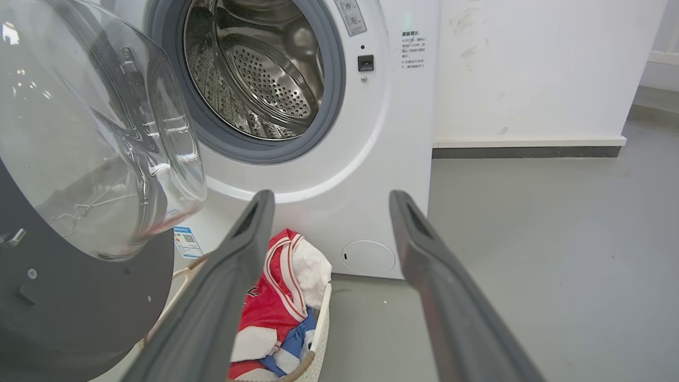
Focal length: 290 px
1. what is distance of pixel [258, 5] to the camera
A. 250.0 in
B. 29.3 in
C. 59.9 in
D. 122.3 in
B. 29.3 in
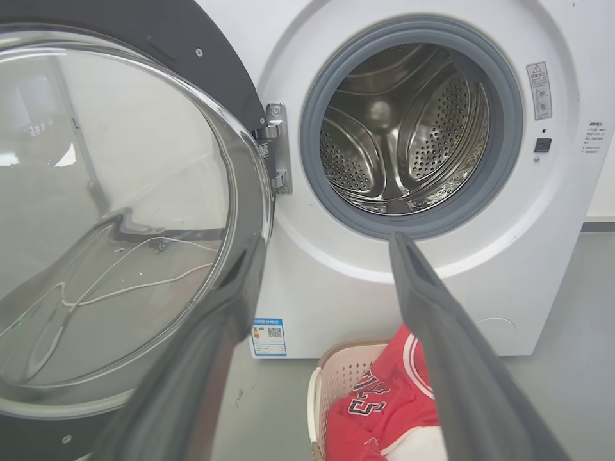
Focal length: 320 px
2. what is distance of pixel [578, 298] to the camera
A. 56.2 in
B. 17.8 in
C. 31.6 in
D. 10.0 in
C. 31.6 in
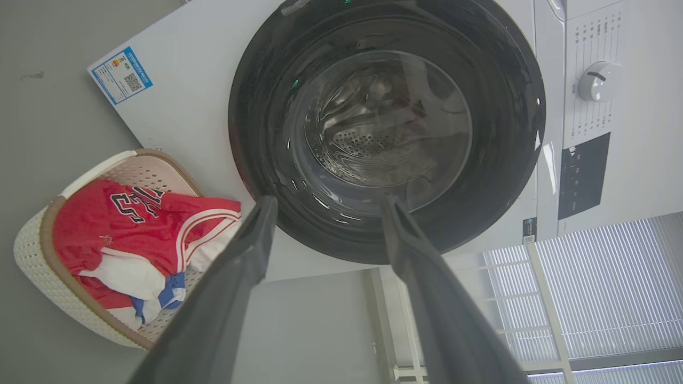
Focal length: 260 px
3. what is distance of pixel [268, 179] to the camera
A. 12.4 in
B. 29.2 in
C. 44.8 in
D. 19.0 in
D. 19.0 in
